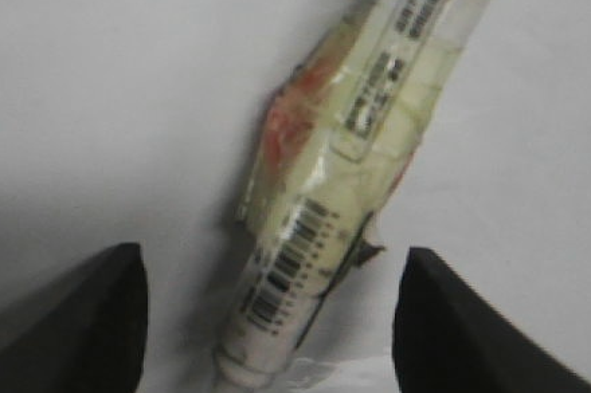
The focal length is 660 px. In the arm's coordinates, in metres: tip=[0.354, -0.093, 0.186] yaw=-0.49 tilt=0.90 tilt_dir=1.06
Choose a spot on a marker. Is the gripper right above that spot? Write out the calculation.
Marker: pixel (345, 125)
Going straight down, the gripper lands at: (274, 292)
Error right in the picture ~ 0.009 m
Error up in the picture ~ 0.019 m
Picture right, in the arm's axes = (cos(yaw), sin(yaw)) = (cos(-0.49), sin(-0.49)) = (0.882, -0.471)
Picture up, in the arm's axes = (-sin(yaw), cos(yaw)) = (0.471, 0.882)
Move = error right * picture right + error up * picture up = 0.009 * (0.882, -0.471) + 0.019 * (0.471, 0.882) = (0.017, 0.013) m
Goal = tip + move = (0.354, -0.093) + (0.017, 0.013) = (0.371, -0.080) m
Length of the move = sqrt(0.017**2 + 0.013**2) = 0.021 m
Lined up (within 0.02 m)? 0.021 >= 0.02, so no
